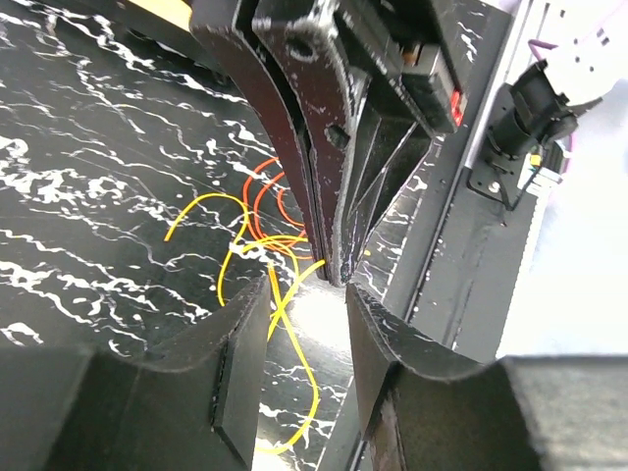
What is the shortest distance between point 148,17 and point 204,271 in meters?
0.33

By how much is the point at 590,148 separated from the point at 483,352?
38.8cm

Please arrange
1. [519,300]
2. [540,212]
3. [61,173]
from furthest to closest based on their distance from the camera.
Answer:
[540,212]
[519,300]
[61,173]

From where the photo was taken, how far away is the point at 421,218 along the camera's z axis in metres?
0.53

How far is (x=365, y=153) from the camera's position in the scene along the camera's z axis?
0.505 feet

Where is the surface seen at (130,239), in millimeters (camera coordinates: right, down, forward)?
(-225, 1, 461)

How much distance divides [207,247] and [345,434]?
0.896 ft

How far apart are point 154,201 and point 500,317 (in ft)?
1.53

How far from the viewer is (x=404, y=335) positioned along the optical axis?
0.295 feet

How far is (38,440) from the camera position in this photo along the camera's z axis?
0.099 ft

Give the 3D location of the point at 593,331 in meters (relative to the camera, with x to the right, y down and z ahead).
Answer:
(0.377, 0.125, 0.514)

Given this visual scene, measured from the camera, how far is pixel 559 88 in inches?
16.50

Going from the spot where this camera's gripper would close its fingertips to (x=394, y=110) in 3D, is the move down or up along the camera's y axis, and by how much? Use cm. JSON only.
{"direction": "up", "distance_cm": 6.8}

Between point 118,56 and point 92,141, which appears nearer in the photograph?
point 92,141

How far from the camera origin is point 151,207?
1.558 feet

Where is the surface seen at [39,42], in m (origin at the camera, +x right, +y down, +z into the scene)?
(-0.376, -0.268, 0.516)

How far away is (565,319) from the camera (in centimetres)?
51.4

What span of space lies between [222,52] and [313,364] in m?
0.39

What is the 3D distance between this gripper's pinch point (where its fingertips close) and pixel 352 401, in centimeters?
34.5

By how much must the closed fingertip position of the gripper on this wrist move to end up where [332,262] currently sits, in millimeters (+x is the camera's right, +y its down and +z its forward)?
(9, -9, 16)

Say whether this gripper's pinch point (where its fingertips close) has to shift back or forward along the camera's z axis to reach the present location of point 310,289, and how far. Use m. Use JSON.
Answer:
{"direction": "forward", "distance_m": 0.325}

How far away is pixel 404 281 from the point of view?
497 mm

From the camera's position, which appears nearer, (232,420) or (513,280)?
(232,420)

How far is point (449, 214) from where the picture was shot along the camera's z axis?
0.53m

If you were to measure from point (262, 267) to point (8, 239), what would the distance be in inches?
11.70

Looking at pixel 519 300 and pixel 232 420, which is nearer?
pixel 232 420

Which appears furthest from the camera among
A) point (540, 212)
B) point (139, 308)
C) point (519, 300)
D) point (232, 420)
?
point (540, 212)
